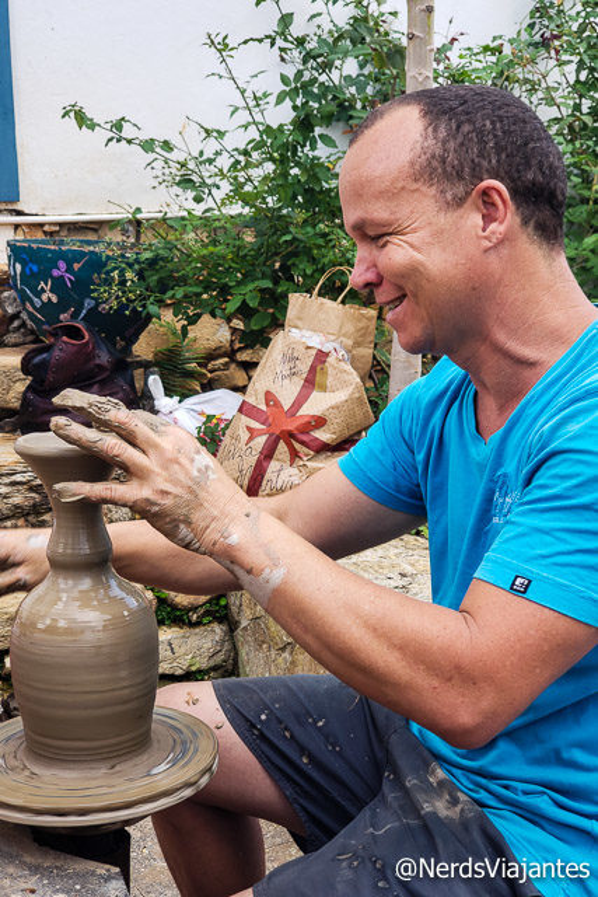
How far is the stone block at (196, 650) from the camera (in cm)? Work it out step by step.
Endpoints: (159, 649), (234, 649)
Real span ~ 30.7 cm
Span in the image = 234 - 159 = 75 px
Focal length ~ 880 px
Distance = focal length * real span / span in the image = 880 * 30.7 / 75 = 360.2 cm
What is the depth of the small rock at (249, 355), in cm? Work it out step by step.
Endpoints: (234, 355), (263, 355)
Real span ~ 15.4 cm
Span in the image = 263 - 234 = 29 px
Distance = focal length * real span / span in the image = 880 * 15.4 / 29 = 467.3 cm
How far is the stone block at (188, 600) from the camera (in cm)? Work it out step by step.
Endpoints: (163, 592), (212, 597)
Real span ~ 20.0 cm
Span in the image = sqrt((212 - 163)**2 + (597 - 592)**2) = 49 px
Distance = focal length * real span / span in the image = 880 * 20.0 / 49 = 359.2 cm
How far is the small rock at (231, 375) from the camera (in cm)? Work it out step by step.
Endpoints: (209, 379), (249, 379)
Real span ~ 20.9 cm
Span in the image = 249 - 209 = 40 px
Distance = focal length * real span / span in the image = 880 * 20.9 / 40 = 459.8 cm
